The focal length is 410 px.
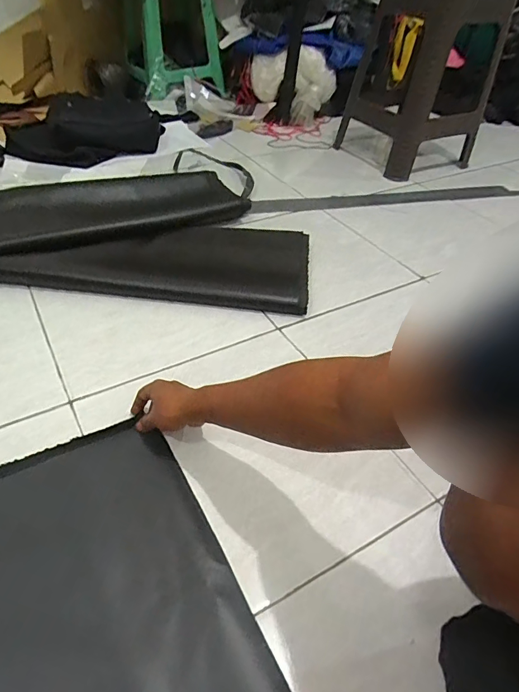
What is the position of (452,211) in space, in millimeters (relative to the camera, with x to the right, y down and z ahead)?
(552, -385, 1256)

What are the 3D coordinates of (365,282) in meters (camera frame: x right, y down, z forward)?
(0.237, -0.142, 0.969)

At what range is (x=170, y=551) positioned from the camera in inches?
18.95

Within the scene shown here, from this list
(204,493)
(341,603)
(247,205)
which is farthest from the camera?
(247,205)

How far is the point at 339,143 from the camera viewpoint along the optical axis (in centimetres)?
157.2

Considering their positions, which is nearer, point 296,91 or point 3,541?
point 3,541

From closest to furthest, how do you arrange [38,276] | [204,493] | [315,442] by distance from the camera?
[315,442]
[204,493]
[38,276]

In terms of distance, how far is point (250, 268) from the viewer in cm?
86.9

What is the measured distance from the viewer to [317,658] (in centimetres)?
42.5

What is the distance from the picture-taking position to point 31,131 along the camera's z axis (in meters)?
1.208

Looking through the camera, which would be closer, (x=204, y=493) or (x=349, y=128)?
(x=204, y=493)

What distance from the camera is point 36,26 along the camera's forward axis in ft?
4.796

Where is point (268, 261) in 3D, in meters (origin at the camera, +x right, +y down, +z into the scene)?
(0.016, -0.176, 0.887)

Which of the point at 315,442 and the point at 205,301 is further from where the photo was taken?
the point at 205,301

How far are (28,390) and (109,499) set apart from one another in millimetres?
254

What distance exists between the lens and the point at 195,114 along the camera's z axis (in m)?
1.641

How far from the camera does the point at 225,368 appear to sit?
68.7 centimetres

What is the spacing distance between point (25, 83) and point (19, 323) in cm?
125.1

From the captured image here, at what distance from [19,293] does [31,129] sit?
27.34 inches

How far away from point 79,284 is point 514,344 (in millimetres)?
772

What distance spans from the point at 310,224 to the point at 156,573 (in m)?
0.889

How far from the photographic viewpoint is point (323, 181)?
1324mm

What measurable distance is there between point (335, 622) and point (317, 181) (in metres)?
1.185
